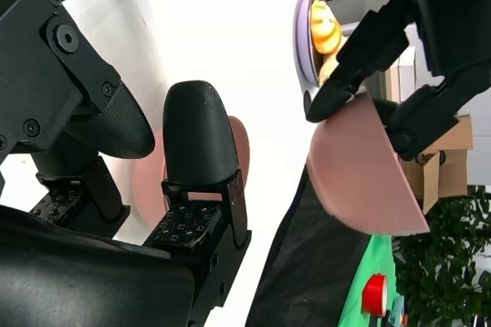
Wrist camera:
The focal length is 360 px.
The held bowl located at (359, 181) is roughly 0.070 metres across.
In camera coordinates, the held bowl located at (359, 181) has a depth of 0.268 metres.
